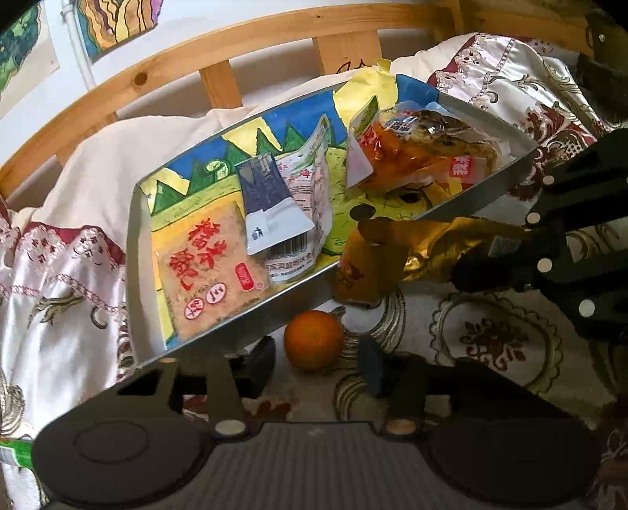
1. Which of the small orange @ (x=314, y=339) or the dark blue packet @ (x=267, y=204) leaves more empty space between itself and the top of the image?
The small orange
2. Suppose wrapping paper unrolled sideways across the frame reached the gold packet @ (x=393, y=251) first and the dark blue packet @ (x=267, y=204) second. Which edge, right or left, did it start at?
Right
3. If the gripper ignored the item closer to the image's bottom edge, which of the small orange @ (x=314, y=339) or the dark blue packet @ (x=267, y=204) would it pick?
The dark blue packet
